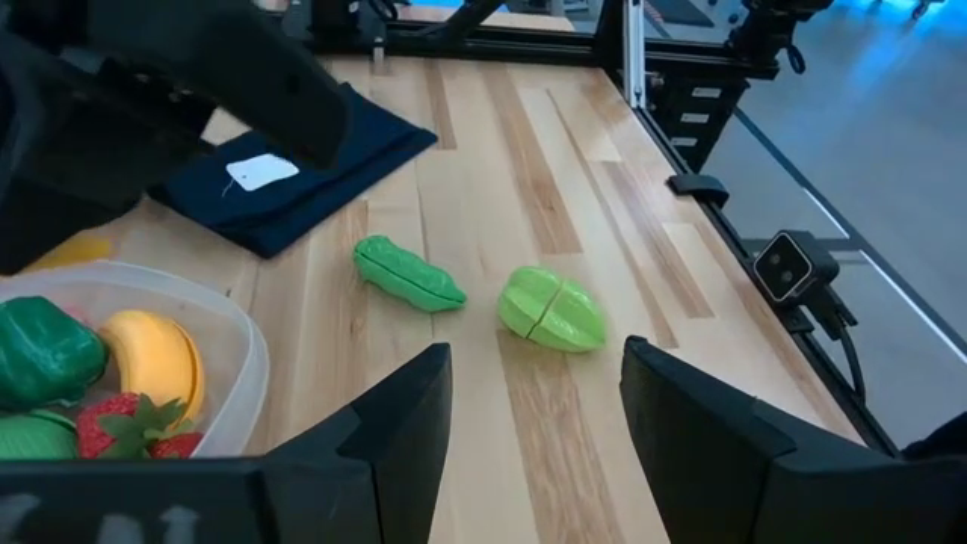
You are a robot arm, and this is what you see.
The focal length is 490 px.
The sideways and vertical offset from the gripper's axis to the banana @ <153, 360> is 18.7 cm to the left and 7.3 cm down.
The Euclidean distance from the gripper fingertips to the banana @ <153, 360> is 23.8 cm.
